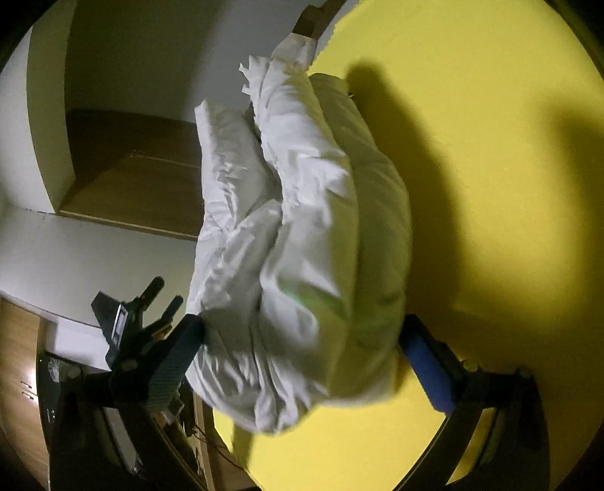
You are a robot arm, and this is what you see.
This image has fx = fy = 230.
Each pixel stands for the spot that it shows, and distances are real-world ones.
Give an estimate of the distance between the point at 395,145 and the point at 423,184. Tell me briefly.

roughly 5.5 centimeters

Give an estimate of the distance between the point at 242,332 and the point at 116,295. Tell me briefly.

roughly 107.2 centimeters

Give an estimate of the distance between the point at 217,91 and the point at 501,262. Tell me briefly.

roughly 199.6 centimeters

